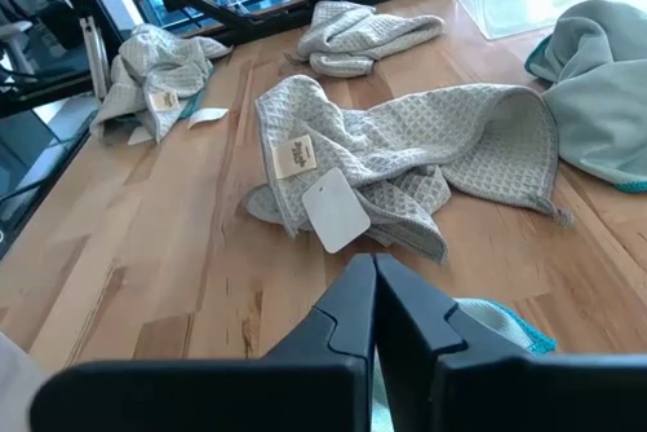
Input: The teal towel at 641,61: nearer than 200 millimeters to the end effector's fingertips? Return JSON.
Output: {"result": false}
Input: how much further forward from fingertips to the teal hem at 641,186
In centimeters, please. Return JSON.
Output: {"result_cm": 15.1}
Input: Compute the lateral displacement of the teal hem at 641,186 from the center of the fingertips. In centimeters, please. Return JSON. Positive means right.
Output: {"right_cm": 17.9}
